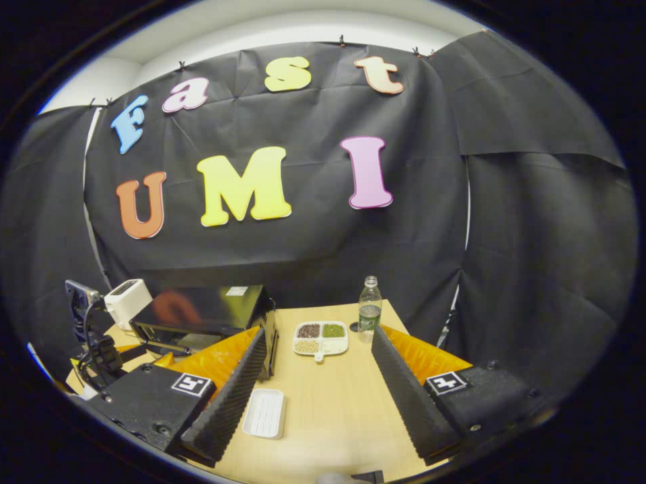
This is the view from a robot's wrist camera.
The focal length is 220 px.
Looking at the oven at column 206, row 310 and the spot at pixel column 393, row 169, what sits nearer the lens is the oven at column 206, row 310.
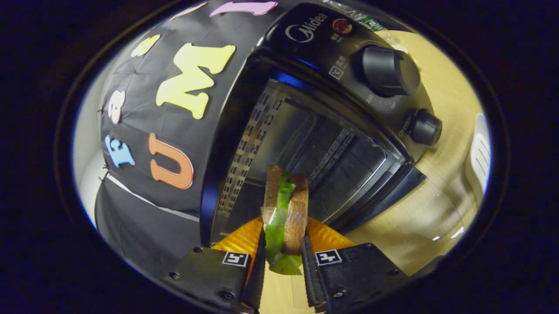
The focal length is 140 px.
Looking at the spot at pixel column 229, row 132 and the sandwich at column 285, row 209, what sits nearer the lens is the spot at pixel column 229, row 132.
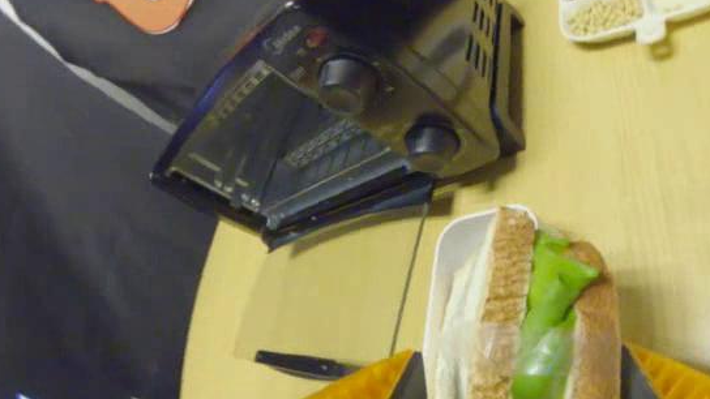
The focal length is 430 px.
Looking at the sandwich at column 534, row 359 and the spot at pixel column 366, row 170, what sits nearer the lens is the sandwich at column 534, row 359.
